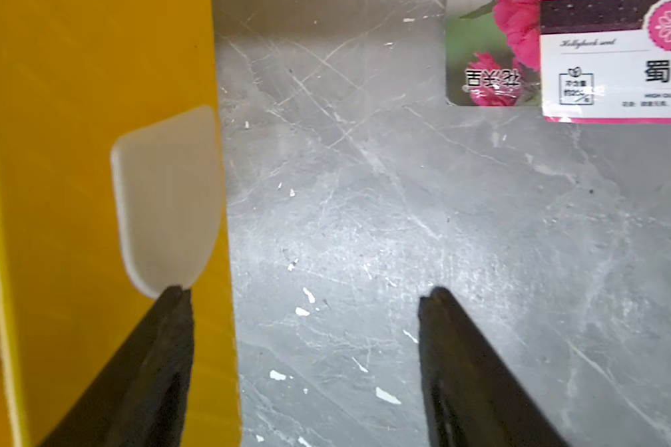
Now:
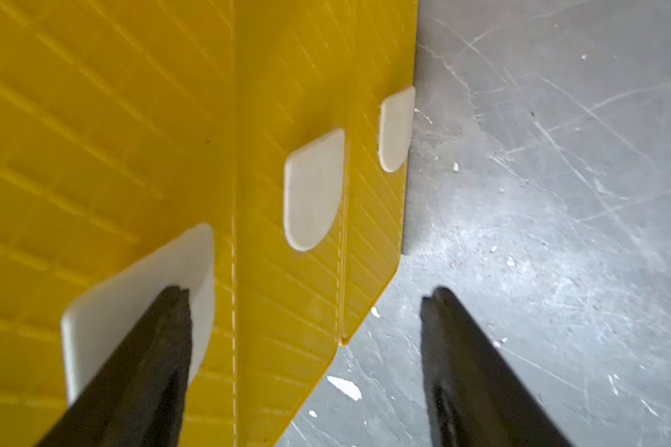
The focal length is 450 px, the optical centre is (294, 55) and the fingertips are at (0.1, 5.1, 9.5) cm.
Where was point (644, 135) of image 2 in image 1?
[357, 72]
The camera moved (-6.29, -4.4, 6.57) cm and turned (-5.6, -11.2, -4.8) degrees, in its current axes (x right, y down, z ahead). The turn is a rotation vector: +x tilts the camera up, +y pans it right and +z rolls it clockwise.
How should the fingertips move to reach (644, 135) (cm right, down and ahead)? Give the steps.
Same point in image 1: (357, 72)
Lens distortion: small
Corrected for the turn = (357, 72) rotated by (5.6, 11.2, 4.8) degrees = (451, 37)
Disparity in x = 451 − 644 = -193 px
Pixels from centre = 451 − 294 = 157 px
Depth = (focal length × move right − pixels from centre × move ahead) / disparity = (450 × (-6.29) − 157 × 6.57) / (-193) = (-2830.5 − 1031.49) / (-193) = -3861.99 / (-193) = 20.0 cm
Right of the camera ≈ 15.6 cm
Down from the camera ≈ 3.3 cm
From the fingertips = (right, down, depth) − fingertips = (15.6, 3.3, 20.0) − (0.1, 5.1, 9.5) = (15.5, -1.8, 10.5) cm
Is that point where the fingertips would close? no
